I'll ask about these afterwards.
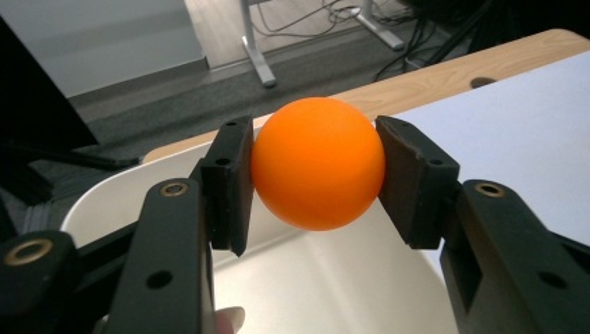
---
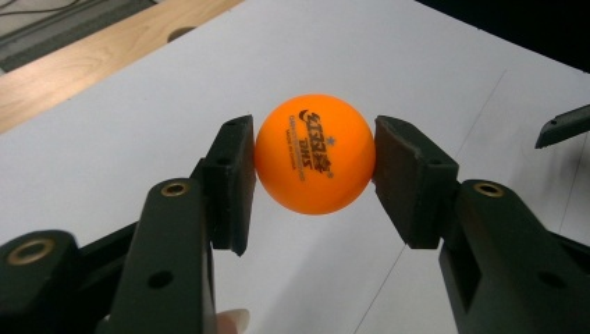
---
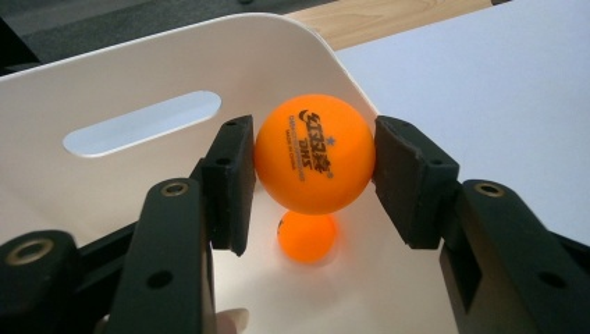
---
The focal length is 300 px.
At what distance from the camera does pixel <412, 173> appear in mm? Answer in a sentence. The z-distance from the camera to pixel <412, 173> is 84 millimeters.
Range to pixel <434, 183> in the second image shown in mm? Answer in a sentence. The distance between the lens and pixel <434, 183> in the second image shown is 80 millimeters.
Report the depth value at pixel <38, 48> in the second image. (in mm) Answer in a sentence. The depth of pixel <38, 48> in the second image is 1300 millimeters.
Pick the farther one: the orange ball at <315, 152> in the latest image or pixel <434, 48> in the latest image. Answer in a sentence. When the orange ball at <315, 152> in the latest image and pixel <434, 48> in the latest image are compared by camera distance, the farther is pixel <434, 48> in the latest image.
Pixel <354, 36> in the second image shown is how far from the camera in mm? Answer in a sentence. Pixel <354, 36> in the second image shown has a depth from the camera of 356 millimeters.
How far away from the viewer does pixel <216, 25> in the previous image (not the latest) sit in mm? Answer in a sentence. The distance from the camera to pixel <216, 25> in the previous image (not the latest) is 346 millimeters.
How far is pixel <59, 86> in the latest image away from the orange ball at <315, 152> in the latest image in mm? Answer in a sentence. The distance from pixel <59, 86> in the latest image to the orange ball at <315, 152> in the latest image is 114 millimeters.
